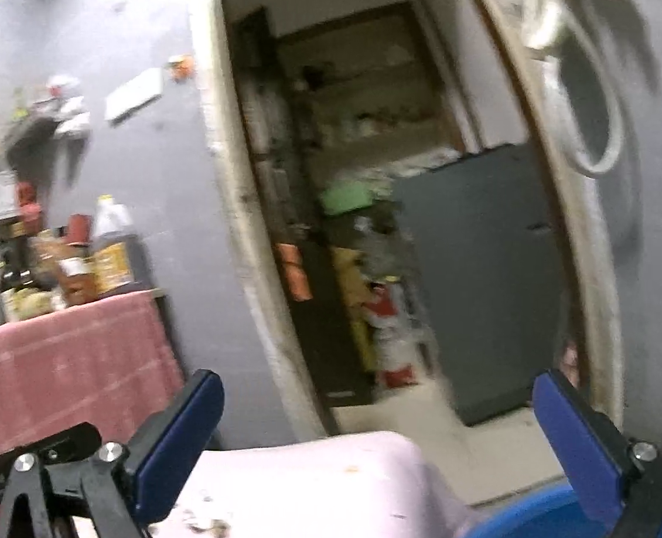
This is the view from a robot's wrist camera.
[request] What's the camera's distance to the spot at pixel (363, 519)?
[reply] 8.9 inches
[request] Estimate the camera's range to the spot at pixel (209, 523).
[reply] 10.4 inches
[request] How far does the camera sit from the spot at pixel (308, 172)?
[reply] 65.7 inches
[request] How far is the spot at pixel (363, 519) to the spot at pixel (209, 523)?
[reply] 6.0 inches
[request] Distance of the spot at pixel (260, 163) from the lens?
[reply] 61.6 inches
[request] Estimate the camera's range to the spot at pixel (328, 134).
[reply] 77.6 inches
